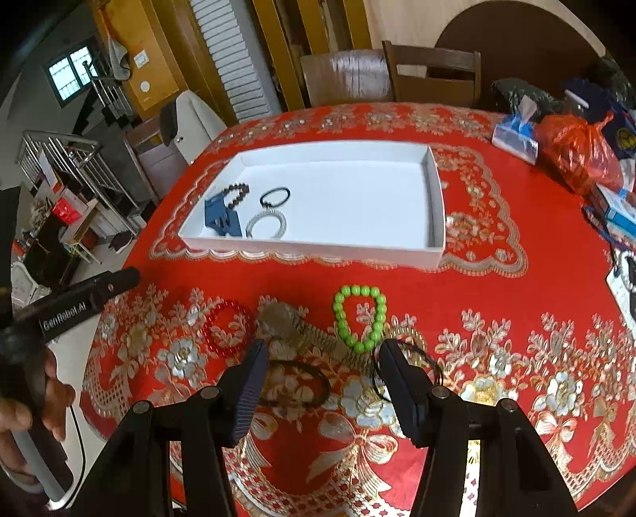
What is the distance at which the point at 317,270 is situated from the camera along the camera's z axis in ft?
0.856

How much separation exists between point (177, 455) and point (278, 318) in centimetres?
18.9

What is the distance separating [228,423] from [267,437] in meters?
0.145

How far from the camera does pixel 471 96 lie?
2.014 feet

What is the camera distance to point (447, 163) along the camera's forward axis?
322 mm

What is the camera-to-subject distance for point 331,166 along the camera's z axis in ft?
1.172

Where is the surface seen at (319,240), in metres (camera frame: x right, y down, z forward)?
(-0.001, -0.048, 0.279)

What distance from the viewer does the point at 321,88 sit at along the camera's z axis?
0.786 metres

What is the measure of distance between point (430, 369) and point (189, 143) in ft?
3.464

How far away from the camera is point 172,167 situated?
83.4cm

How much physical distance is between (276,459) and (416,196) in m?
0.334

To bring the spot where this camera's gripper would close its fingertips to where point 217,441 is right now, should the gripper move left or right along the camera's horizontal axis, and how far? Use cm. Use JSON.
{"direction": "left", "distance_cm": 3.3}

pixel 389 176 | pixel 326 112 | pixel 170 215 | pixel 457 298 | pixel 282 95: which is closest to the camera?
pixel 457 298

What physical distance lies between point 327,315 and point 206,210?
0.206 meters

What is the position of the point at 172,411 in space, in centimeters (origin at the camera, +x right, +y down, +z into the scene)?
(-5.4, 4.7, 6.8)

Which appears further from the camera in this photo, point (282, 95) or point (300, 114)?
point (282, 95)

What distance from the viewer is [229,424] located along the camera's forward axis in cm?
6.6

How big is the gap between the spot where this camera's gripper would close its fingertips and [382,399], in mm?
94

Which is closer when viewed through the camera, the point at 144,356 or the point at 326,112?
the point at 144,356

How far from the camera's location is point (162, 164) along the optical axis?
81.7cm

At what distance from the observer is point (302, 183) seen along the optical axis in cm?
34.5

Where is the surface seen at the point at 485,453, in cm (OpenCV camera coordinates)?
(5.5, 5.7, 5.3)

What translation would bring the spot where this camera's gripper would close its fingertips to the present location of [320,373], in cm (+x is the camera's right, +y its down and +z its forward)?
(-0.2, 4.3, 7.5)

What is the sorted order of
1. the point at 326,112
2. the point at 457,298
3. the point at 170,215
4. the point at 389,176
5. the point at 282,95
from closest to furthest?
the point at 457,298
the point at 389,176
the point at 170,215
the point at 326,112
the point at 282,95

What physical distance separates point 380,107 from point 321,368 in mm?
597

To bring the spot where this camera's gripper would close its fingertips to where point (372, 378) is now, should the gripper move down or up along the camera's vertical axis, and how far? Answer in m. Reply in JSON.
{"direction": "down", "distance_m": 0.044}

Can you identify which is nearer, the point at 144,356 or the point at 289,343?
the point at 289,343
